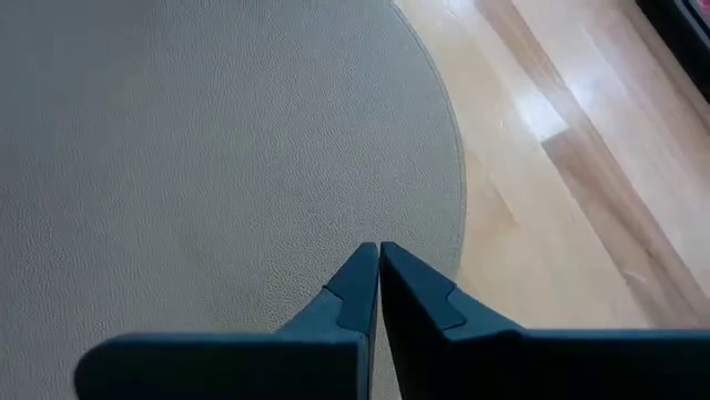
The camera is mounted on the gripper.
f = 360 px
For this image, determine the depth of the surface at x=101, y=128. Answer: ~0.194m
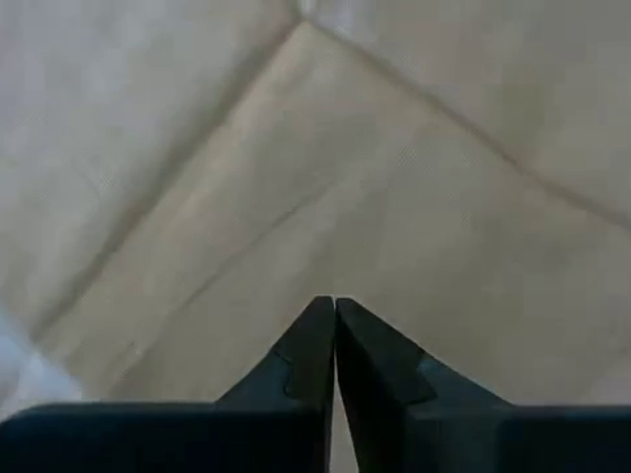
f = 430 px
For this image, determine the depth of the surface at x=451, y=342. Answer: ~0.123m
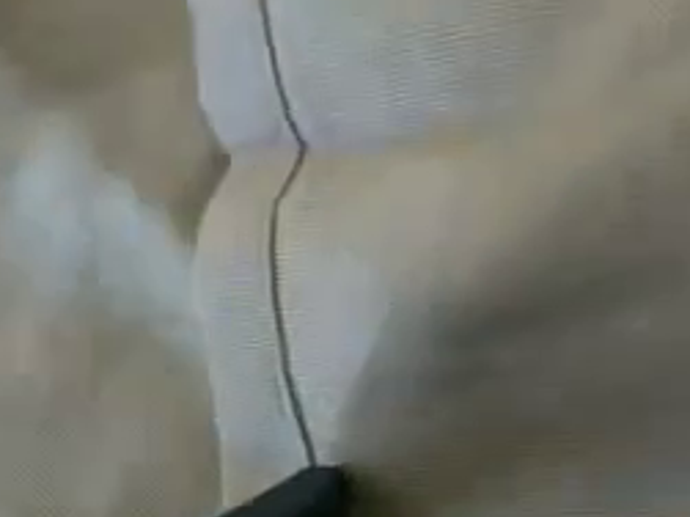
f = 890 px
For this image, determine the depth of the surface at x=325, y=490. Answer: ~0.099m
